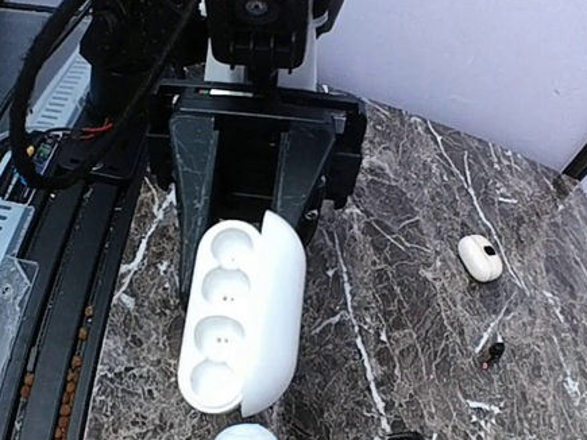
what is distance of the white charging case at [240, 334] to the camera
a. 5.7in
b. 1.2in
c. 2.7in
a

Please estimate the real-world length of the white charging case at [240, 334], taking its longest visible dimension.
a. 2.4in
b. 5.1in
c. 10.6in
a

